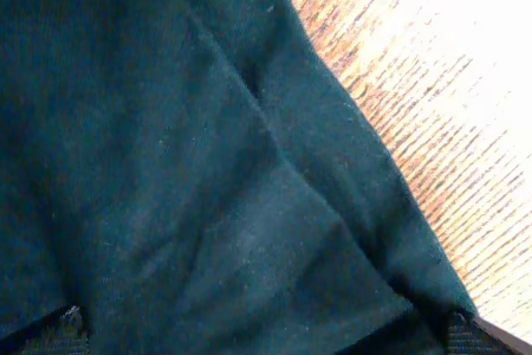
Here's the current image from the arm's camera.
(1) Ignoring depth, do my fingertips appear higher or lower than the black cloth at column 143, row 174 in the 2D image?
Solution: The fingertips are lower in the 2D image.
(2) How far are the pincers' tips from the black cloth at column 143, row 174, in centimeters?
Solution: Looks like 4.7 cm.
